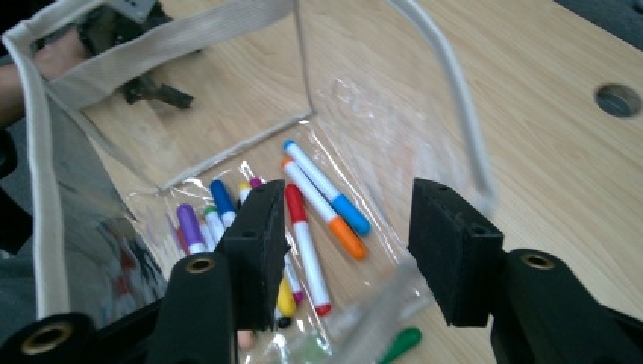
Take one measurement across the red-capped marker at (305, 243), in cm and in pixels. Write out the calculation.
Physical size ≈ 13.1 cm
Edges: (290, 183), (324, 314)
Size in pixels = √((324 − 290)² + (314 − 183)²) = 135 px
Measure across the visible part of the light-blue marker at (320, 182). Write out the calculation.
Physical size ≈ 13.4 cm
Edges: (283, 143), (368, 232)
Size in pixels = √((368 − 283)² + (232 − 143)²) = 123 px
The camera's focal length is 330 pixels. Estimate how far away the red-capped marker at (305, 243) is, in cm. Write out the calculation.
Depth = focal length × physical size / size in pixels = 330 × 13.1 / 135 = 32.0 cm
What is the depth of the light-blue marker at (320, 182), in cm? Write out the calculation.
Depth = focal length × physical size / size in pixels = 330 × 13.4 / 123 = 36.0 cm
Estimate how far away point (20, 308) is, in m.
0.31
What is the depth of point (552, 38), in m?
0.42
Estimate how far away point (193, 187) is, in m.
0.37
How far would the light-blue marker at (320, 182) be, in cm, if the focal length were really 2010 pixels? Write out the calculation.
Depth = focal length × physical size / size in pixels = 2010 × 13.4 / 123 = 219.0 cm
